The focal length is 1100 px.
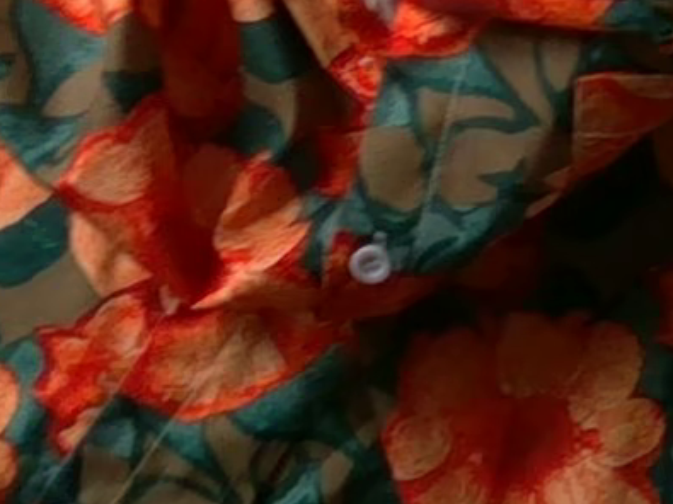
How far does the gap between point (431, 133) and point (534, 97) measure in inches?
1.32

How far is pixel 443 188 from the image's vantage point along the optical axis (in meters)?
0.330

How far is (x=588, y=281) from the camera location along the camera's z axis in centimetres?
38.7

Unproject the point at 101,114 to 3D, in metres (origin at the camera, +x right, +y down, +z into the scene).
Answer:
(-0.078, -0.046, 0.356)

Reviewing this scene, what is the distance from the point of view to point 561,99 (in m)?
0.306

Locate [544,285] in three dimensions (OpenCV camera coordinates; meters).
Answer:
(0.072, 0.011, 0.390)

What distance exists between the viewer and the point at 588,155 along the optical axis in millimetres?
319

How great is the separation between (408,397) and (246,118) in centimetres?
11.5

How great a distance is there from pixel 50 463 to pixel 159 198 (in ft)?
0.387

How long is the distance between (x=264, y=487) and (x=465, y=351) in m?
0.090

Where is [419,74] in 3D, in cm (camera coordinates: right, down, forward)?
(2.4, -5.4, 32.6)

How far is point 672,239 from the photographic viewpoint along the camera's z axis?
1.245 feet

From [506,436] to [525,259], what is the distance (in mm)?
62

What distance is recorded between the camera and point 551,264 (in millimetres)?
388

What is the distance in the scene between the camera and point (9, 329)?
0.421m

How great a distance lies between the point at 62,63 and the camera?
0.386 meters

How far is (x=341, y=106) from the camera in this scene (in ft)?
1.247
